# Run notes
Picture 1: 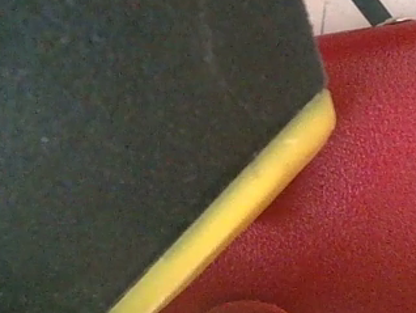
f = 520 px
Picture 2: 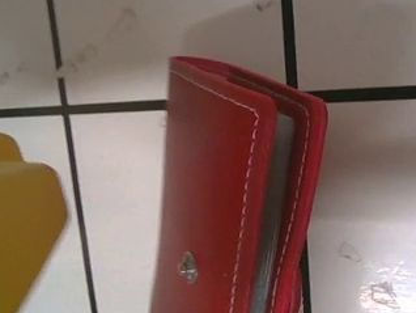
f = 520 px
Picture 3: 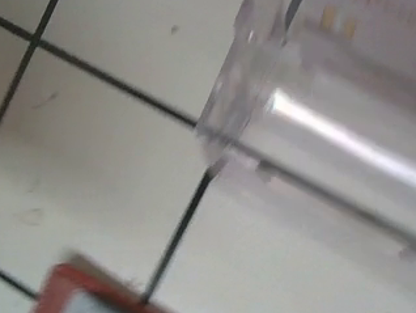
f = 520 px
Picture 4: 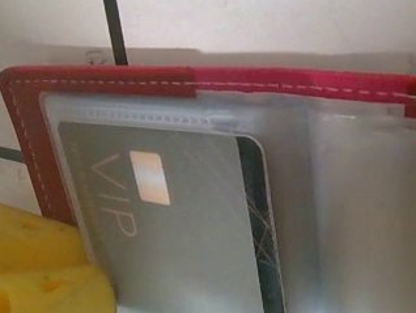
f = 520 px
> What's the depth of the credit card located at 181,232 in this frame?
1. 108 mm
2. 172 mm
1. 108 mm
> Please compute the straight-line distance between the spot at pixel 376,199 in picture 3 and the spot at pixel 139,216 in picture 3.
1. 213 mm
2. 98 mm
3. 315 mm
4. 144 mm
2. 98 mm
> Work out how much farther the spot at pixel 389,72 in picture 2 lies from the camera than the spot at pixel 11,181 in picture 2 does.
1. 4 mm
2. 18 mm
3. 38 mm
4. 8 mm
3. 38 mm
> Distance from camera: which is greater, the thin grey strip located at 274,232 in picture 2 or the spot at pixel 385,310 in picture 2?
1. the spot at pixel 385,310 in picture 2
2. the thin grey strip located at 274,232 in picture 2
1. the spot at pixel 385,310 in picture 2
